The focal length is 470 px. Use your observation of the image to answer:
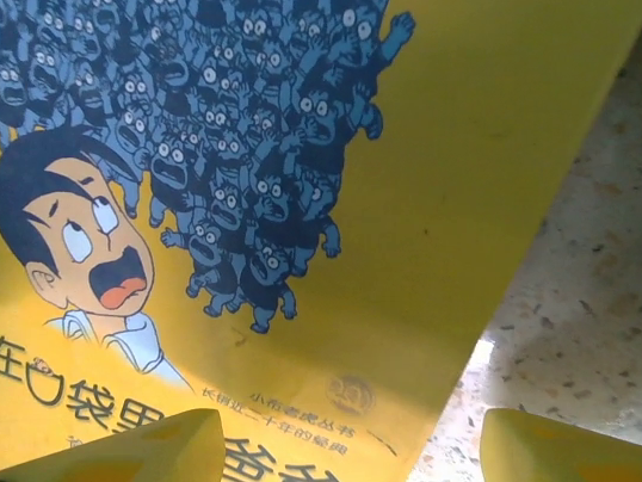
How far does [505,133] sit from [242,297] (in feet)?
0.192

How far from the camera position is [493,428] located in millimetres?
83

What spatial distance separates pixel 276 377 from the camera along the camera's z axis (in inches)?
3.97

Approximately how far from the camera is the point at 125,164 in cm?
9.5

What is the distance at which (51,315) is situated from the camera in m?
0.119

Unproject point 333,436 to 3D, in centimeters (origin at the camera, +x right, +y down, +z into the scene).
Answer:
(0.3, 4.3, 10.2)

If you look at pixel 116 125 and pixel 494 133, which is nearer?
pixel 494 133

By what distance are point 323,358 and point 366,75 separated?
0.179 ft

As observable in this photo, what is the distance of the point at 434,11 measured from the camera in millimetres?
67

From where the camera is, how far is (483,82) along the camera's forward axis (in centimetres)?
6.9

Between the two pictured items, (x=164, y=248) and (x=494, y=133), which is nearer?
(x=494, y=133)

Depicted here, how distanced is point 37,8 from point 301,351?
8.2cm

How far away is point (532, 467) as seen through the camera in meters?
0.066

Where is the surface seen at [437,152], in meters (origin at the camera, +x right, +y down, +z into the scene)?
(0.019, -0.014, 0.074)

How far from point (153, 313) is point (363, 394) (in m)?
0.050

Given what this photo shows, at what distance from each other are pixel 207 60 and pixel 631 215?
76 millimetres

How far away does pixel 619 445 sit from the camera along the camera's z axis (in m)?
0.068

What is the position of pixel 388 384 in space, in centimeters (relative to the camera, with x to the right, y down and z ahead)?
(1.4, 2.9, 9.3)

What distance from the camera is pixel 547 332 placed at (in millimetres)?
87

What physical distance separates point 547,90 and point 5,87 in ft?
0.337

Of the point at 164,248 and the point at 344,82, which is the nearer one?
the point at 344,82
